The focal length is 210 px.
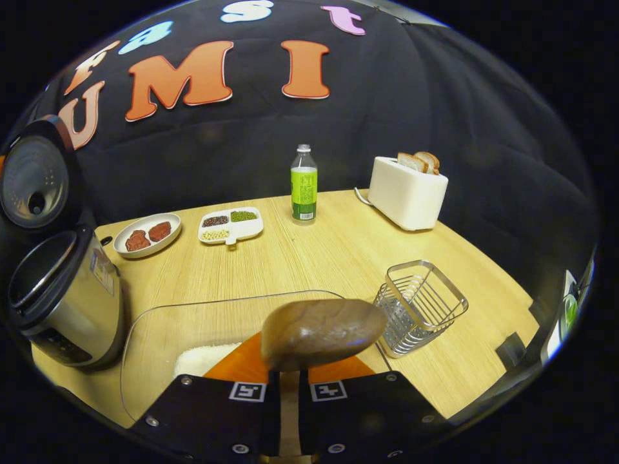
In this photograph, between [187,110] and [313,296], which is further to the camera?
[187,110]

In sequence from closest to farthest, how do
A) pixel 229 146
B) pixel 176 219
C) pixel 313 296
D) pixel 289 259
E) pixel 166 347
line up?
pixel 166 347
pixel 313 296
pixel 289 259
pixel 176 219
pixel 229 146

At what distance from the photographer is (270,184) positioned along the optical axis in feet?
2.197

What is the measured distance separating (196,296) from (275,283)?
13.5cm

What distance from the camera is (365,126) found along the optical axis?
0.626 metres

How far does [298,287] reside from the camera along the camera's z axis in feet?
1.042

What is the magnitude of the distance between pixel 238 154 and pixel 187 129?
19.4 cm

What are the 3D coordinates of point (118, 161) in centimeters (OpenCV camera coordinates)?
(-62.2, -27.9, 42.1)

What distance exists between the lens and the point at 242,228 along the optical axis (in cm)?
45.7

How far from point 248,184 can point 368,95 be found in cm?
56.7

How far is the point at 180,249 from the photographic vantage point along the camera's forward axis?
1.301 ft

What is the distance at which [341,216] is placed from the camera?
54.6 cm

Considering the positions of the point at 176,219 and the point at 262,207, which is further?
the point at 262,207

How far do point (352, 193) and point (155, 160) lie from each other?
2.235ft

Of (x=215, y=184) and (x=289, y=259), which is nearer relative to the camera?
(x=289, y=259)

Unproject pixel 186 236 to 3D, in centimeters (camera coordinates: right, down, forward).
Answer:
(-30.2, 1.0, 44.6)

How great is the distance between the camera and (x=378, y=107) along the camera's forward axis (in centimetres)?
59.0

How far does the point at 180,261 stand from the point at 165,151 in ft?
1.373

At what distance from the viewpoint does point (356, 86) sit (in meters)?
0.528

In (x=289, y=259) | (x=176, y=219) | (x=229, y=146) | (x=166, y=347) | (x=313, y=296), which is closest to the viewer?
(x=166, y=347)

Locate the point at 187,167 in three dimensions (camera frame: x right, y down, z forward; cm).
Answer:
(-37.9, -23.9, 54.4)

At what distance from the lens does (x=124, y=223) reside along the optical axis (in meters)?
0.505

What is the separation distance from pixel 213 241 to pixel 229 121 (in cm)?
41.8
